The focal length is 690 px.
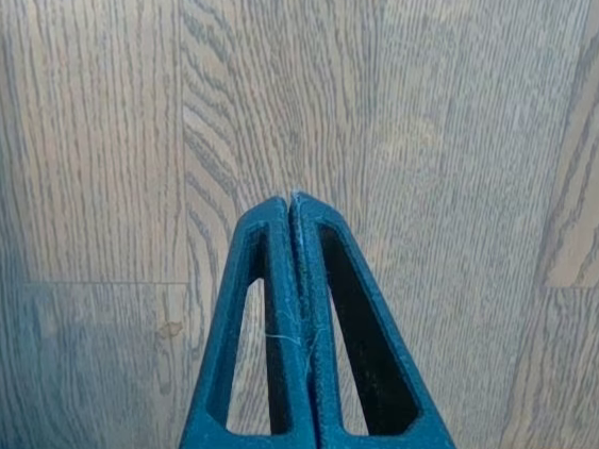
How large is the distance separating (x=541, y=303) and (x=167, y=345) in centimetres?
27.8

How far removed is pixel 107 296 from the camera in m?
0.50

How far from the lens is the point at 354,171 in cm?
47.2

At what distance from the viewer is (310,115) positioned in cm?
45.6

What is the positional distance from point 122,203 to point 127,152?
0.04m

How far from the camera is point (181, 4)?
16.76 inches

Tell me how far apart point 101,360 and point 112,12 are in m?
0.26

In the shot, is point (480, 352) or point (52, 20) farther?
point (480, 352)

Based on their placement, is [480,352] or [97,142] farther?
[480,352]

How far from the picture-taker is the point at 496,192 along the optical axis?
48.2 cm

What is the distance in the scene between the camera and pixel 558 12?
441 mm

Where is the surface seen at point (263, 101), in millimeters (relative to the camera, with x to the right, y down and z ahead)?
(-25, -80, 451)

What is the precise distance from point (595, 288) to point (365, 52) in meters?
0.24

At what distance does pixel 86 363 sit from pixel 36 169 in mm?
158

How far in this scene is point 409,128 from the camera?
46.2 centimetres

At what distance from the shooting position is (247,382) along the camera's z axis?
0.53 metres

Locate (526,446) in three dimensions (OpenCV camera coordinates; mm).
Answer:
(180, 179, 563)

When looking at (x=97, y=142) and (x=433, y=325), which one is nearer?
(x=97, y=142)

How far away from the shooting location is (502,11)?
43.8cm

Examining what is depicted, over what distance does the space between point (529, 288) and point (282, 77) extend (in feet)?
0.77

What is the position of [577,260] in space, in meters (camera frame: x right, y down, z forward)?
(0.194, 0.026, 0.505)
